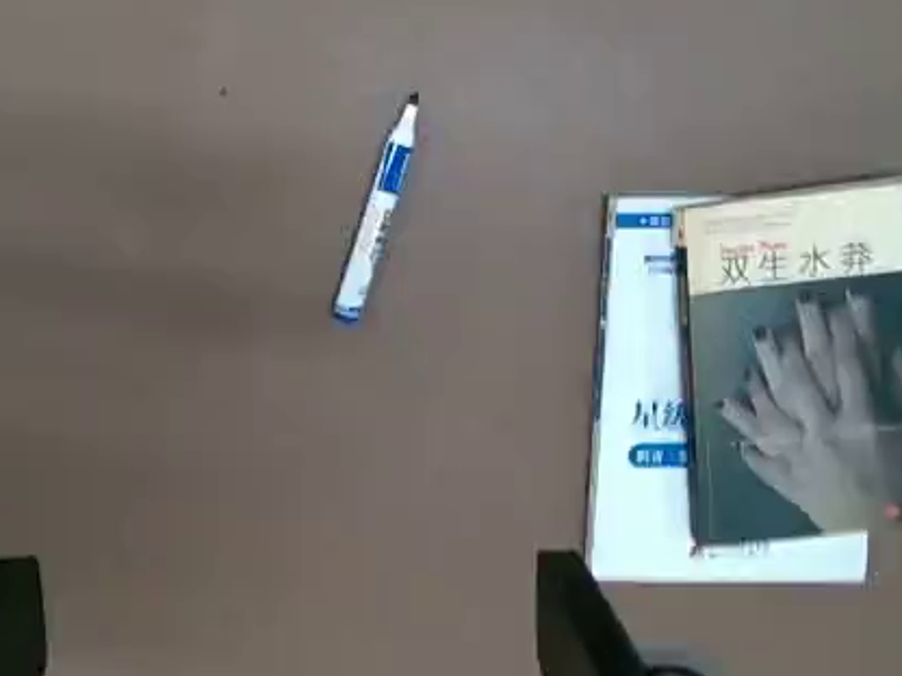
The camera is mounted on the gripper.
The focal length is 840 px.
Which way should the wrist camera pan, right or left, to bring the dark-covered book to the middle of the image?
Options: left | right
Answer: right
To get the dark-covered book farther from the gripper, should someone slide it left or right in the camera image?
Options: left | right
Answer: right
